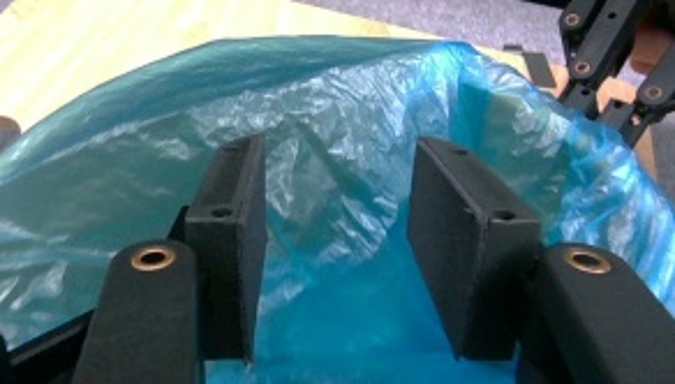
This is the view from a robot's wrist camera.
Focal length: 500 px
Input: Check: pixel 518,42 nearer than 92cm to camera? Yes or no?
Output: No
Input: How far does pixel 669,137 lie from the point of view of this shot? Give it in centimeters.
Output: About 129.1cm.
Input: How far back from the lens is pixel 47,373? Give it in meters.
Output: I'd say 0.064m.
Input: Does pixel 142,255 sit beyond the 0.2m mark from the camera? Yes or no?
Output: No
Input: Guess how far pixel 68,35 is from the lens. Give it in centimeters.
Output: Depth: 43.8cm.
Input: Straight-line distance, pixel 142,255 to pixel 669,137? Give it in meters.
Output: Looks like 1.487m.
